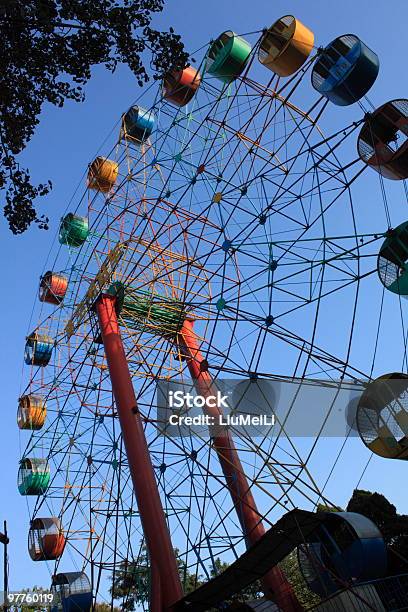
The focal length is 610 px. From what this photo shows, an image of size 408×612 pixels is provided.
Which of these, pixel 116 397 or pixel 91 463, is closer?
pixel 116 397

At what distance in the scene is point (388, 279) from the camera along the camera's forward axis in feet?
41.1

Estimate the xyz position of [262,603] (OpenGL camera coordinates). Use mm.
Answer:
(1210, -6153, -12641)

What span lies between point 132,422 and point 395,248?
8.31m

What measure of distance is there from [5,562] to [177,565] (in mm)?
6321

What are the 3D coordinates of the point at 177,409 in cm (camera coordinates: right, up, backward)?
(-76, -296, -1745)

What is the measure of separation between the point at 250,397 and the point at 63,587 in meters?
10.3

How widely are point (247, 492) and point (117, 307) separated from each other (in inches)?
277

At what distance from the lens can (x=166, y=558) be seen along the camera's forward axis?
1409 cm

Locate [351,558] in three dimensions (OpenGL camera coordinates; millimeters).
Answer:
(2704, -4628, -11203)

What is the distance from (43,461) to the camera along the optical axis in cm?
2402

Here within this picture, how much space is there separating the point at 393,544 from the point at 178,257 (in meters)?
11.7

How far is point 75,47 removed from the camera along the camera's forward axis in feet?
30.0

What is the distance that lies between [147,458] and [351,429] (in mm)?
5329

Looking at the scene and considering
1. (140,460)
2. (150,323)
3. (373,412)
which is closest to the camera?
(373,412)

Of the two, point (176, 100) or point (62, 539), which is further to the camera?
point (62, 539)

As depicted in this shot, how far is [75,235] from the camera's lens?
73.4 ft

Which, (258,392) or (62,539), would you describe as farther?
(62,539)

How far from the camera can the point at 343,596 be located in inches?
408

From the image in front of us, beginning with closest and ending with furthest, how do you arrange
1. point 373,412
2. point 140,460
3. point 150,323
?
point 373,412
point 140,460
point 150,323

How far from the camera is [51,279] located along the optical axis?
24.3 m

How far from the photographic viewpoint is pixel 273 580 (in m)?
14.8

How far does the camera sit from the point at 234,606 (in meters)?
12.8
